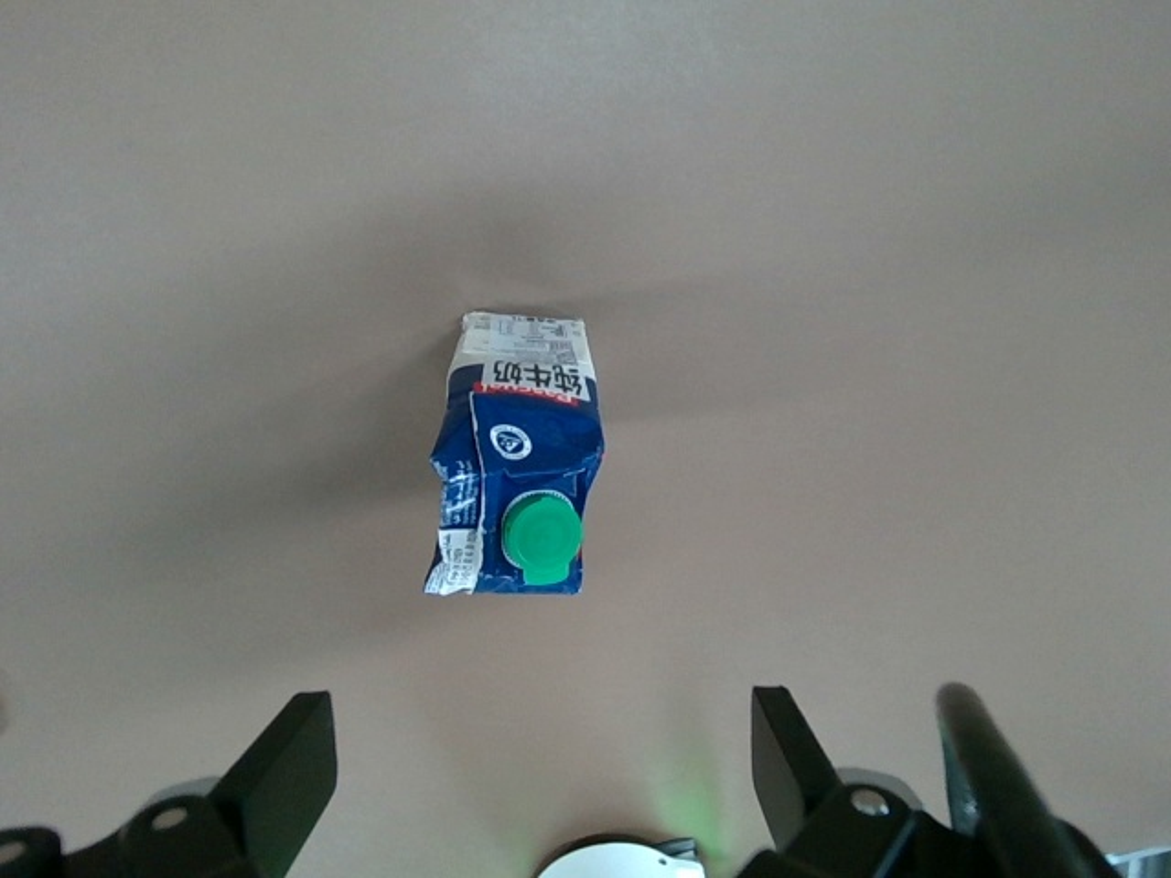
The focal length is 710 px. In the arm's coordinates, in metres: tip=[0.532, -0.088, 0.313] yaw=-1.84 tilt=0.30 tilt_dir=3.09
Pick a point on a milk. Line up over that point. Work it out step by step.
Milk: at (522, 485)
Where the gripper would land: (537, 467)
Gap right in the picture ≈ -0.006 m
Gap up in the picture ≈ -0.007 m
Picture right, in the arm's axes = (cos(yaw), sin(yaw)) = (cos(-1.84), sin(-1.84)) = (-0.266, -0.964)
Picture up, in the arm's axes = (-sin(yaw), cos(yaw)) = (0.964, -0.266)
Move = gap right * picture right + gap up * picture up = -0.006 * (-0.266, -0.964) + (-0.007) * (0.964, -0.266) = (-0.005, 0.008) m
New position = tip + move = (0.532, -0.088) + (-0.005, 0.008) = (0.527, -0.080) m
Length of the move = sqrt((-0.005)^2 + 0.008^2) = 0.009 m
Lined up already (within 0.02 m)? 0.009 < 0.02, so yes
